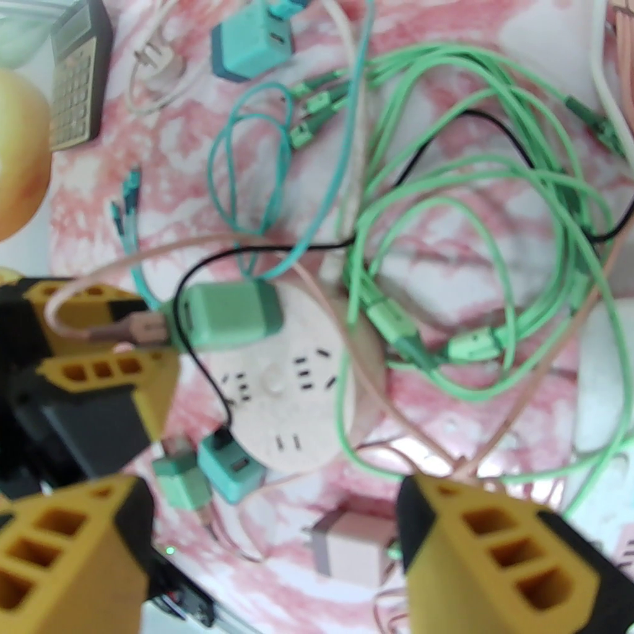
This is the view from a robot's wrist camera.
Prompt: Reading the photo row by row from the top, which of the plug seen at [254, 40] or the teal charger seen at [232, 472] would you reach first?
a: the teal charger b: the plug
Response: b: the plug

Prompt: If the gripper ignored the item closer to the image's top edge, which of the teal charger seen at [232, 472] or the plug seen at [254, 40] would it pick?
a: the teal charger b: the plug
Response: a: the teal charger

